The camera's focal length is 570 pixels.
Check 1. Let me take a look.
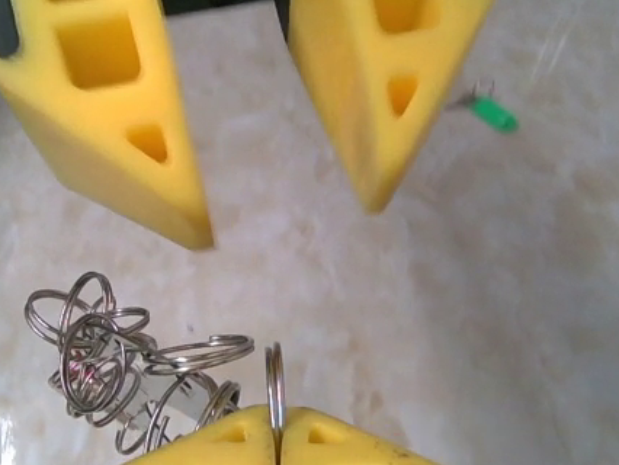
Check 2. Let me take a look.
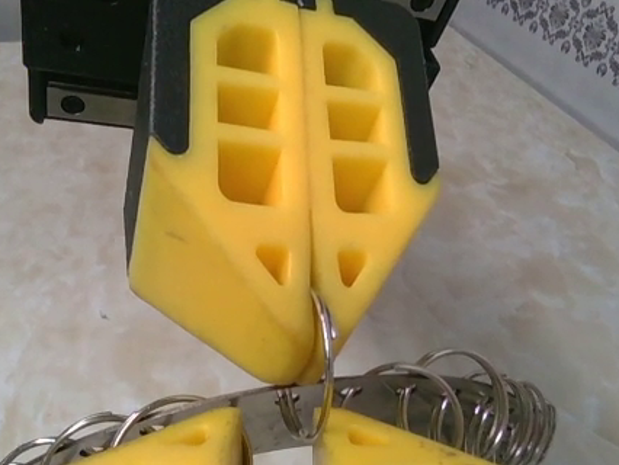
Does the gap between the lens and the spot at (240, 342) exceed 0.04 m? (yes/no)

yes

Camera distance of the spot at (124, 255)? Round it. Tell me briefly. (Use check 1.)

Looks like 0.38 m.

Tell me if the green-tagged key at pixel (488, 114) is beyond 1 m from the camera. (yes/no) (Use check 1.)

no

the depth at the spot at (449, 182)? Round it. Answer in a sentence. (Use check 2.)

It's roughly 0.53 m from the lens.

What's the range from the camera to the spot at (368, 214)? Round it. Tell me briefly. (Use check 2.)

Somewhere near 0.10 m.

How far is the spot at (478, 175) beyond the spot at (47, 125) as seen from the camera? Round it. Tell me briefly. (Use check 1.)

0.38 m behind.

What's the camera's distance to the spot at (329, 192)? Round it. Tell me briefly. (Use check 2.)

Roughly 0.09 m.

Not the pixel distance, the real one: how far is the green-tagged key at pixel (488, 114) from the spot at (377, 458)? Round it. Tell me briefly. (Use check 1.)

Around 0.48 m, point to point.

